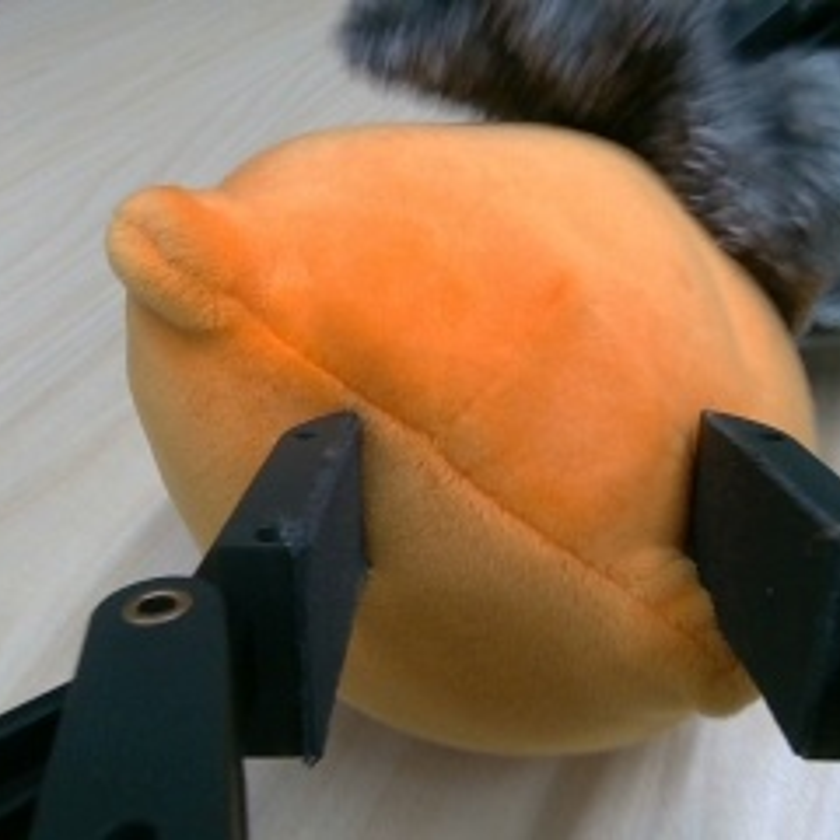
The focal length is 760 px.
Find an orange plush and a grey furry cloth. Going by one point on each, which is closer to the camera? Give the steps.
Orange plush: pixel (460, 281), depth ≈ 11.7 cm
Grey furry cloth: pixel (789, 138), depth ≈ 14.3 cm
Depths: 11.7 < 14.3
Closer to the camera: orange plush
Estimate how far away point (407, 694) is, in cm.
10.9
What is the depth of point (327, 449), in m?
0.088
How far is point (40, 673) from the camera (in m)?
0.171
